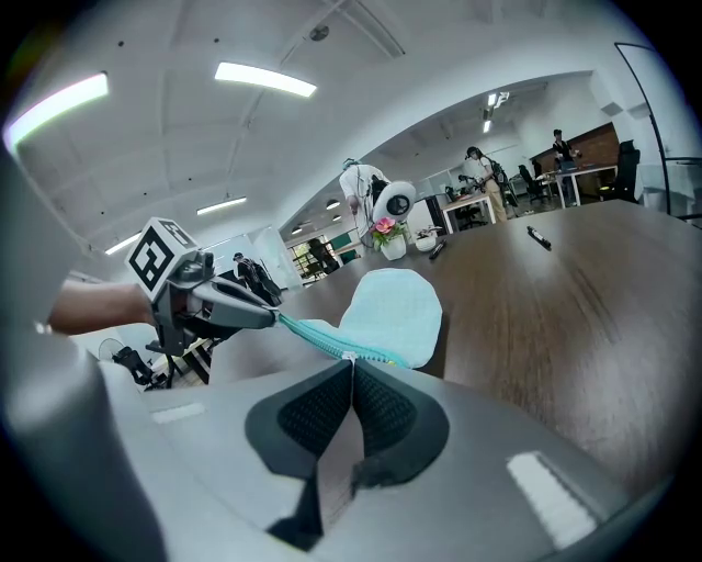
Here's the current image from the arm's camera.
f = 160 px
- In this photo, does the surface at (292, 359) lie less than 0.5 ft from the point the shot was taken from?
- Nope.
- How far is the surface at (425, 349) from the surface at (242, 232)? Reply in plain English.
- I'd say 18.9 ft.
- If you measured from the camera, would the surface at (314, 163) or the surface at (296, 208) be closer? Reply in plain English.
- The closer one is the surface at (314, 163).
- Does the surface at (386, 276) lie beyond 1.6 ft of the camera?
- Nope.
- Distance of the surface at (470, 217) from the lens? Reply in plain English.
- The surface at (470, 217) sits about 10.3 ft away.
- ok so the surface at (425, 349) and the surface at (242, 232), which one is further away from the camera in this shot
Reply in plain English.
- The surface at (242, 232).
